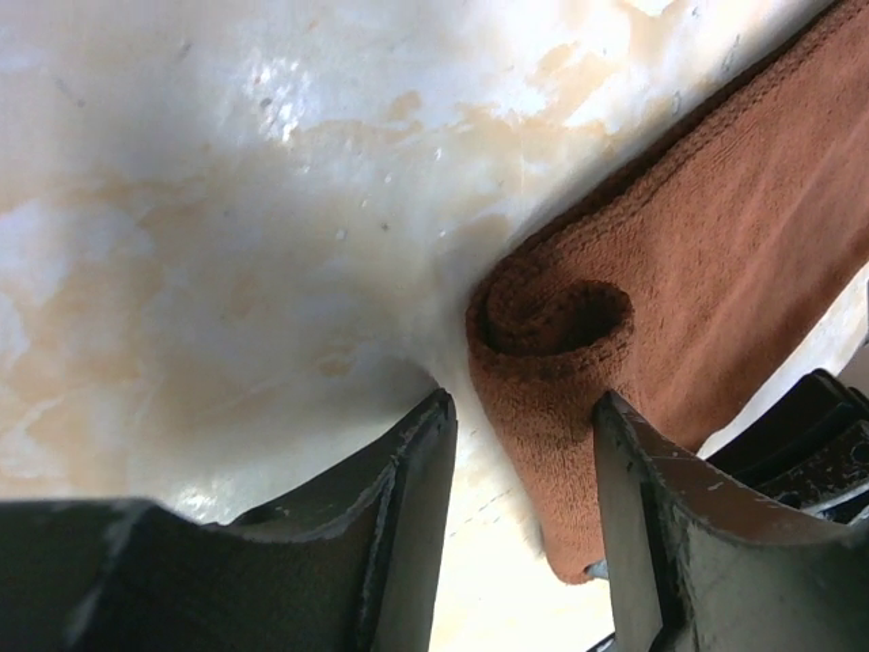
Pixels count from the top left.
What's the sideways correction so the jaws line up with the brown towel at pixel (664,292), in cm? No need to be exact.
4 to the right
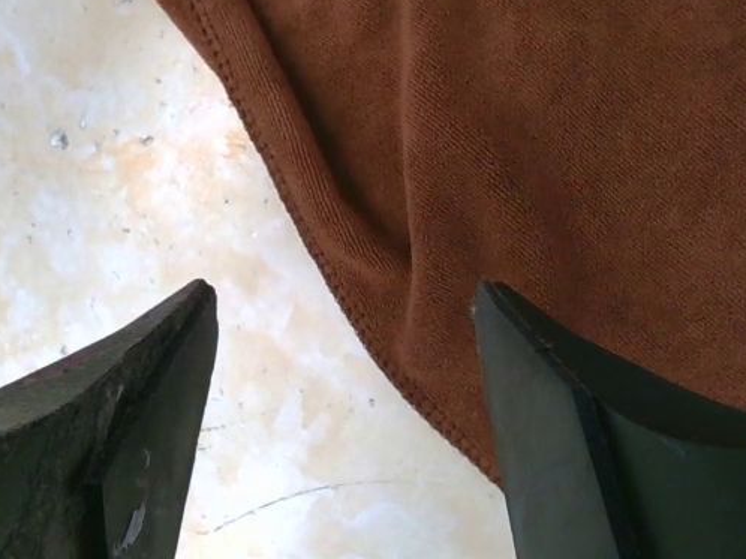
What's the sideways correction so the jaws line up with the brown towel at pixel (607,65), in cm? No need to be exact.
8 to the right
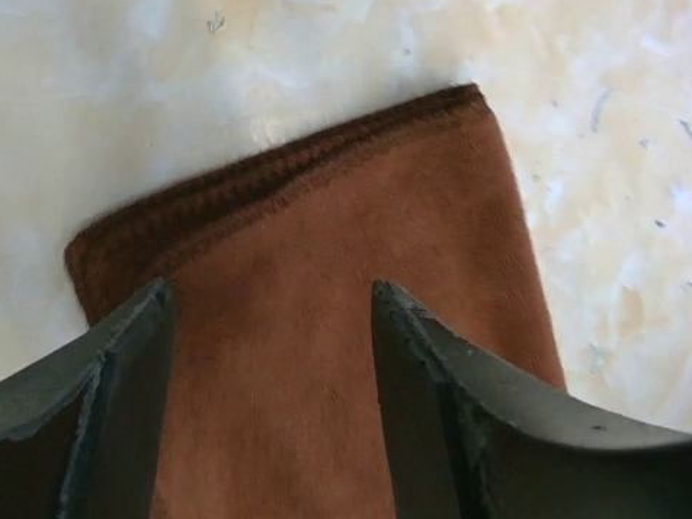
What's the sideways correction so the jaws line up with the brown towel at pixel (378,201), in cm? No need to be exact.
3 to the right
